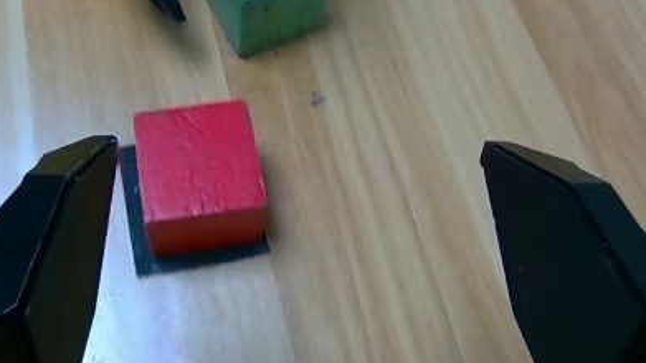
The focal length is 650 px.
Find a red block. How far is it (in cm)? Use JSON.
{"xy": [205, 197], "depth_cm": 21.7}
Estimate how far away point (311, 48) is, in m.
0.283
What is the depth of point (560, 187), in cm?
10.0
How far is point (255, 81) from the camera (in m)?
0.273
